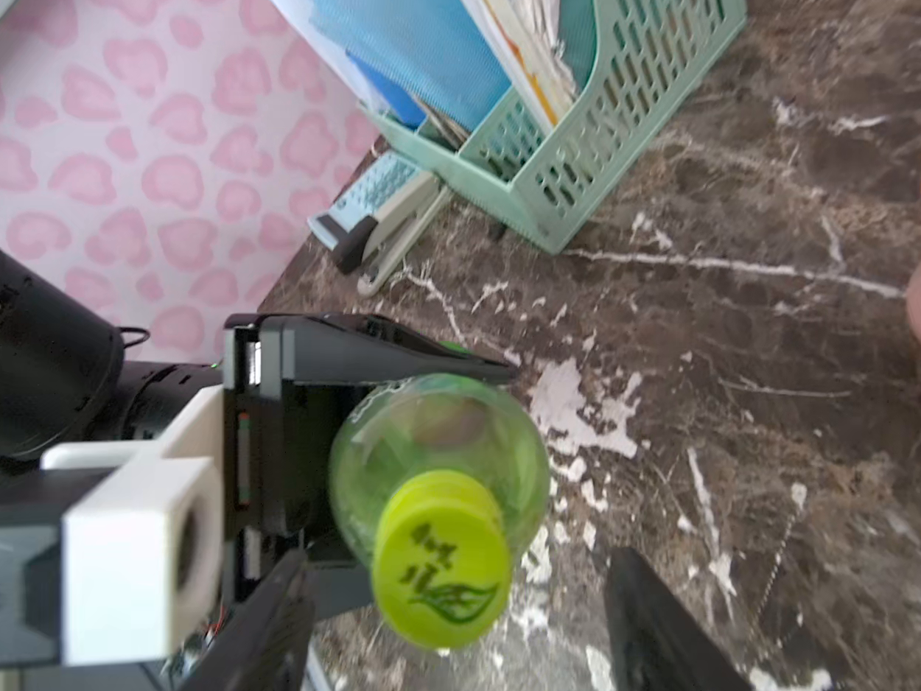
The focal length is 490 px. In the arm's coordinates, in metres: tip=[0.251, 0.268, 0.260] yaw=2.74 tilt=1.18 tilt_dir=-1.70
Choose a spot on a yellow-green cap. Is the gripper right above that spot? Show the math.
Yellow-green cap: pixel (443, 575)
Spot straight below the gripper: (475, 582)
Error right in the image ~ -0.006 m
Error up in the image ~ 0.002 m
Image right, in the arm's axes = (cos(yaw), sin(yaw)) = (cos(2.74), sin(2.74)) = (-0.920, 0.391)
Image up, in the arm's axes = (-sin(yaw), cos(yaw)) = (-0.391, -0.920)
Move = error right * image right + error up * image up = -0.006 * (-0.920, 0.391) + 0.002 * (-0.391, -0.920) = (0.005, -0.004) m
Goal = tip + move = (0.251, 0.268) + (0.005, -0.004) = (0.256, 0.264) m
Length of the move = sqrt(0.005**2 + (-0.004)**2) = 0.006 m
Lined up (within 0.02 m)? 0.006 < 0.02, so yes
